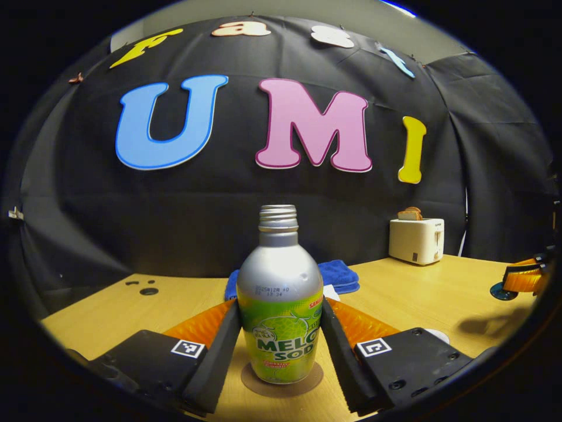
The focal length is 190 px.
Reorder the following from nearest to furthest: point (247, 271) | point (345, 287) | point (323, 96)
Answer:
point (247, 271) → point (345, 287) → point (323, 96)

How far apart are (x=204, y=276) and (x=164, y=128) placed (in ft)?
1.392

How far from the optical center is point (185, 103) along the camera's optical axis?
13.77 inches

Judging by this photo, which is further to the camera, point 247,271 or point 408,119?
point 408,119

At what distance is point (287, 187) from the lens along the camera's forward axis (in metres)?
0.428

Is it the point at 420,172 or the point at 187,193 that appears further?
the point at 420,172

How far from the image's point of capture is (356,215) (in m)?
0.475

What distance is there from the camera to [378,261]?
49.6 cm

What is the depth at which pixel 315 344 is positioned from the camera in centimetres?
10.9

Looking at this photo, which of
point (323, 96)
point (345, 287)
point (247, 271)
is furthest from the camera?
point (323, 96)

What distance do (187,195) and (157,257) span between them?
0.193 metres

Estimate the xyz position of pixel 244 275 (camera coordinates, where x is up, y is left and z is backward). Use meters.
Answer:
(-0.046, 0.023, -0.111)

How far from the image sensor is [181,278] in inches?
15.53

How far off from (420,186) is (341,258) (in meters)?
0.416

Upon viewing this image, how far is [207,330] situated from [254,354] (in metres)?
0.058

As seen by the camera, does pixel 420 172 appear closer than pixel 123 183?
No

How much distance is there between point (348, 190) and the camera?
0.463m

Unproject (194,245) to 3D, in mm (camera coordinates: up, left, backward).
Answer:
(-91, 202, -394)

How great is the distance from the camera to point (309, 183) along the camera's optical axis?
43.8 centimetres

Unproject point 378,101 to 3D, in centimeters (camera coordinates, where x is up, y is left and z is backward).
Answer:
(42.9, -33.4, -47.3)

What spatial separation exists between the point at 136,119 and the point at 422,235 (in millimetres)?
827

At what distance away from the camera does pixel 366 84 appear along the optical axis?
1.502 ft

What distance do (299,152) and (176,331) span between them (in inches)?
17.00
